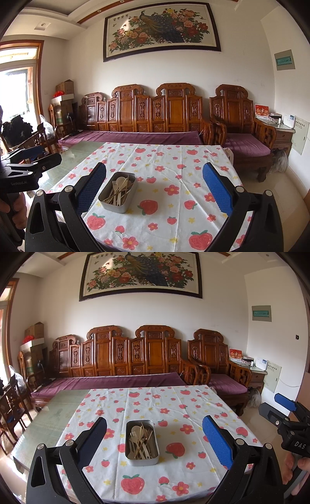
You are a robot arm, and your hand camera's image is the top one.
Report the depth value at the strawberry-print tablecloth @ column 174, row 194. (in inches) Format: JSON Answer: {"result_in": 18.5}
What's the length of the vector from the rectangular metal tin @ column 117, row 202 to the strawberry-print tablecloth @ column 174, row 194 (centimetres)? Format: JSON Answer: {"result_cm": 24.7}
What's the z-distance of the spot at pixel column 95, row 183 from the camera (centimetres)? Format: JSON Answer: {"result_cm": 9.0}
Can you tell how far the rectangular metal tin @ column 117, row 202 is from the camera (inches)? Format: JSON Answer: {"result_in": 16.2}
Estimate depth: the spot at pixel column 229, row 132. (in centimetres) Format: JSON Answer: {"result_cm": 136.5}
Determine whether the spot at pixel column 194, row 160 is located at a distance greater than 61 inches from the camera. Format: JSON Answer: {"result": false}
